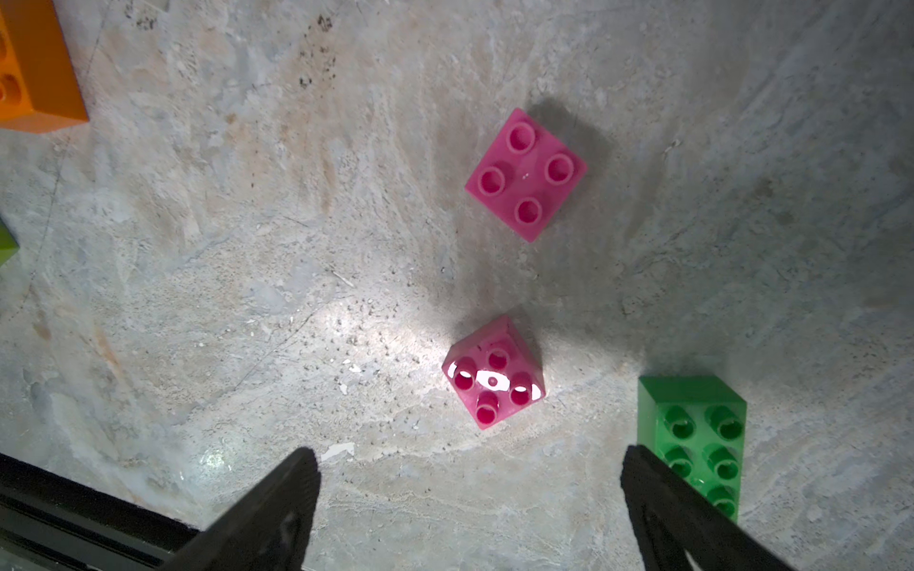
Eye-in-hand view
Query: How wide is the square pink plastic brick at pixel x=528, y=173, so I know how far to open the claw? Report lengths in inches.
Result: Best guess: 1.2 inches.
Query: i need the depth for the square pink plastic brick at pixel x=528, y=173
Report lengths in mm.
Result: The camera is 114 millimeters from the square pink plastic brick at pixel x=528, y=173.
